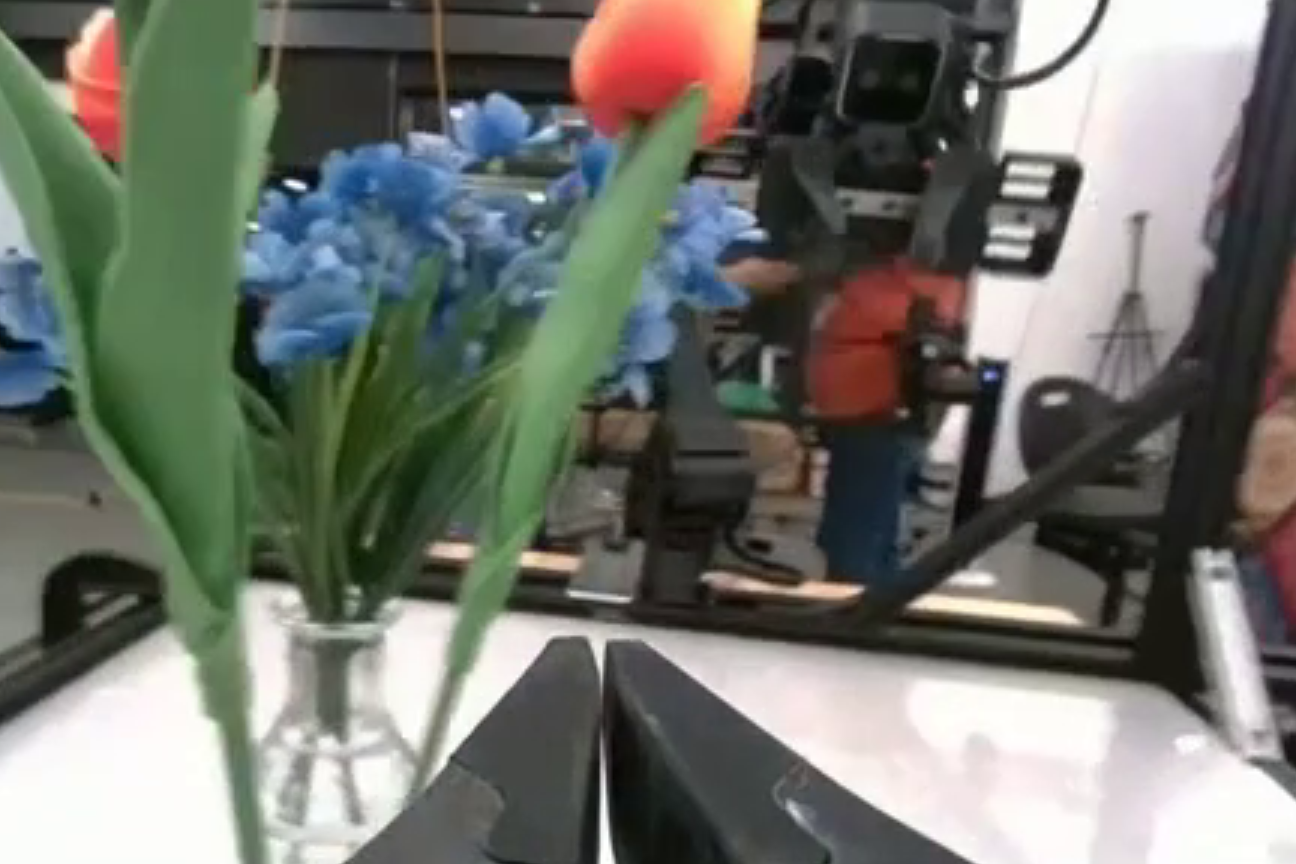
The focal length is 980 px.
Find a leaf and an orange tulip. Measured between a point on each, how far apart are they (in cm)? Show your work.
Leaf: pixel (574, 340), depth ~ 18.0 cm
Orange tulip: pixel (667, 40), depth ~ 16.6 cm
Gap across the image ~ 5.1 cm
Depth gap = 18.0 - 16.6 = 1.4 cm
Total distance = sqrt(gap across the image**2 + depth gap**2) = sqrt(5.1**2 + 1.4**2) = 5.3 cm
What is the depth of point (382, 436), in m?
0.324
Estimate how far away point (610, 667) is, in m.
0.098
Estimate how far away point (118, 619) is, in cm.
68.4
